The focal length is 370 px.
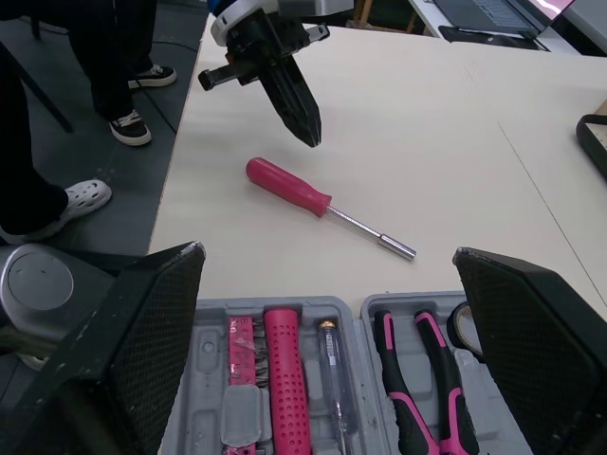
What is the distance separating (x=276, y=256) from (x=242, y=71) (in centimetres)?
15.8

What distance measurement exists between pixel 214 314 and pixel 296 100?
7.38 inches

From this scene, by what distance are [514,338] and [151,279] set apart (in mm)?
74

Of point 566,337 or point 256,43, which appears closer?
point 566,337

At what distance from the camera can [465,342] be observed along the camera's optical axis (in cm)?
25.9

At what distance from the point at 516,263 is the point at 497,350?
0.02 m

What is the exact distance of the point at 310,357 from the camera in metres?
0.24

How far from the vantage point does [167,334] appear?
0.07 meters

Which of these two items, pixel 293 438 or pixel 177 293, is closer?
pixel 177 293

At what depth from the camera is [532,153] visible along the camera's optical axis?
466 mm

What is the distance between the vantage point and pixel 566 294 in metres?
0.07

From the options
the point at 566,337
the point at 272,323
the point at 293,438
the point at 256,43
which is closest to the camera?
the point at 566,337

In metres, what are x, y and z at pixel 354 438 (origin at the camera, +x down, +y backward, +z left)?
(0.121, -0.212, -0.029)

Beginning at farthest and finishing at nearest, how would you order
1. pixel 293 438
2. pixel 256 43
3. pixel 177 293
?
1. pixel 256 43
2. pixel 293 438
3. pixel 177 293

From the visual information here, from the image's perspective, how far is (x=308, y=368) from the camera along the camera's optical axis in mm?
238

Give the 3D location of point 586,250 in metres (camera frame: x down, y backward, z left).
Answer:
(0.024, -0.369, -0.286)

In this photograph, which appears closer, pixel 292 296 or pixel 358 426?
pixel 358 426

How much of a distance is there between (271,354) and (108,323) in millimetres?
185

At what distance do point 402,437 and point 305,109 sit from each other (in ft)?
0.83

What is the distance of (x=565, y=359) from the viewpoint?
0.06m

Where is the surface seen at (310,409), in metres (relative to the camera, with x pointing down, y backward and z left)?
(0.111, -0.225, -0.005)

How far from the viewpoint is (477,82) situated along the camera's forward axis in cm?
56.8

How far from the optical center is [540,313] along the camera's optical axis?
0.07 m
